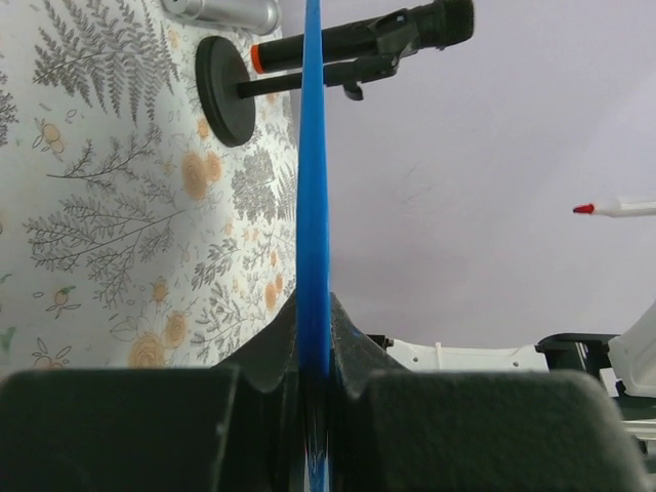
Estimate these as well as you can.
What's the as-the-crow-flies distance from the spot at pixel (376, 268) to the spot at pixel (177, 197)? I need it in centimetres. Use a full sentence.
A string stretched from the spot at pixel (376, 268) to the spot at pixel (177, 197) would measure 52.2 centimetres.

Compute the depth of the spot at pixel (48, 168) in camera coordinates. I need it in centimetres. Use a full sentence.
Along the camera's viewing axis, the spot at pixel (48, 168) is 22.2 centimetres out.

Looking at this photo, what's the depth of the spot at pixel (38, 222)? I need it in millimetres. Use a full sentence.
From the viewpoint of this photo, the spot at pixel (38, 222) is 214 millimetres away.

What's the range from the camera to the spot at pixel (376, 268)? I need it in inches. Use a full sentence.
Relative to the camera, the spot at pixel (376, 268) sits at a depth of 31.6 inches.

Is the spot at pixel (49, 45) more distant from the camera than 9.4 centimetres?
Yes

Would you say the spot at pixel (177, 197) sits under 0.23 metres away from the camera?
No

